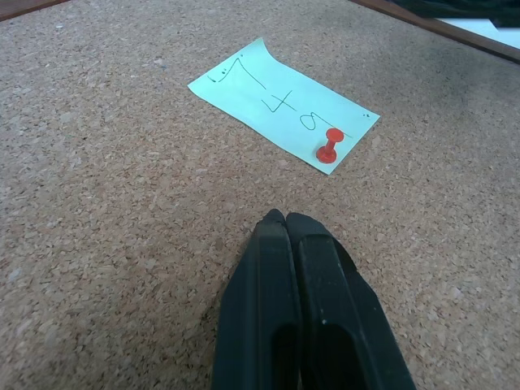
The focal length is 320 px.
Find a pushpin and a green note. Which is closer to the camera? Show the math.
Pushpin: pixel (329, 147), depth: about 12.4 cm
Green note: pixel (280, 102), depth: about 14.8 cm
Compare the depths: 12.4 < 14.8
Answer: pushpin
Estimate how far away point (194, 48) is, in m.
0.167
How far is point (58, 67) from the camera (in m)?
0.142
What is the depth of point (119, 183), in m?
0.109
